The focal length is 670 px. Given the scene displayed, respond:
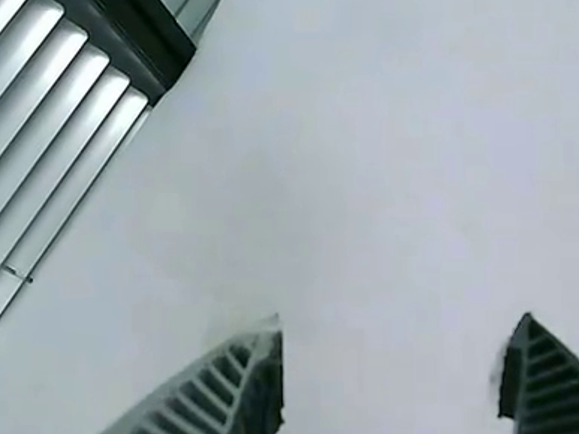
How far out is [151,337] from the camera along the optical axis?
38.1cm

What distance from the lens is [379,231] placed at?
347mm

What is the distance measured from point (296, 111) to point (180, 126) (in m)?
0.081

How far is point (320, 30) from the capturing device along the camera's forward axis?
16.45 inches

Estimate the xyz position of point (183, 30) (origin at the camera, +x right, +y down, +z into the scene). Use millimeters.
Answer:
(-76, -133, 487)

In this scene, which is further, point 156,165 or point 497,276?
point 156,165

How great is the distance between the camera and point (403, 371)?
31.4cm

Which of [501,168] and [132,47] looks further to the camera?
[132,47]

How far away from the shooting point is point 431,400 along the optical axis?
0.304 m

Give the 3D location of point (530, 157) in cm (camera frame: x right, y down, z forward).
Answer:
(11.9, -2.9, 32.9)

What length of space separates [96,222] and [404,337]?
21.5cm

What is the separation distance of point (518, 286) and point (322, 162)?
0.423 ft

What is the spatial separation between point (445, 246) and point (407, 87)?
0.098m

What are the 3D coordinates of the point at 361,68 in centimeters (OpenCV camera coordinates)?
(4.2, -8.7, 39.3)

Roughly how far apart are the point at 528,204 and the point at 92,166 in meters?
0.290

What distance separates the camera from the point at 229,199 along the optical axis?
0.395 m

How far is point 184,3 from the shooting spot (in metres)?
0.499

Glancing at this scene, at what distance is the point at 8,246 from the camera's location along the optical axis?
0.456m

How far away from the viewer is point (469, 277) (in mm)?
318

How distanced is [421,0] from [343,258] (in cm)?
16.2
